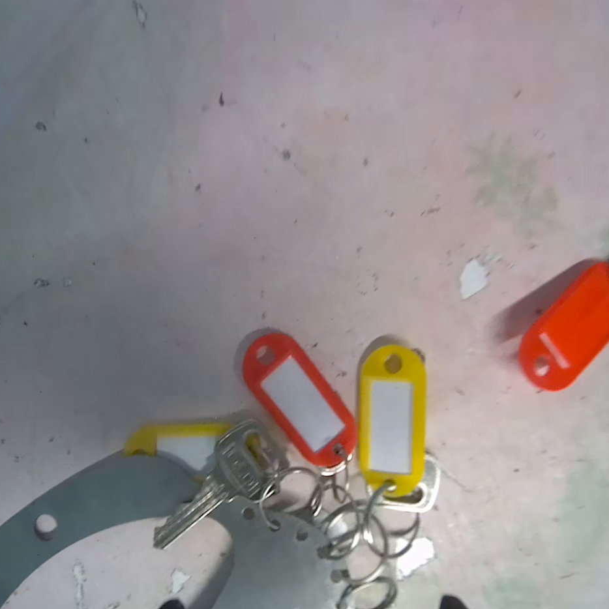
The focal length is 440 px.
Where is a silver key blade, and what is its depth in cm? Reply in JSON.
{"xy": [213, 495], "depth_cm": 15.8}
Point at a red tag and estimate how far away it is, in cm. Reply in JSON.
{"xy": [287, 383], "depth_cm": 15.3}
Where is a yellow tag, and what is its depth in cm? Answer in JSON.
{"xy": [391, 375], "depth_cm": 15.2}
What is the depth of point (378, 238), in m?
0.15
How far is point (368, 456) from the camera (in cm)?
15.4
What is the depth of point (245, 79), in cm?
14.3
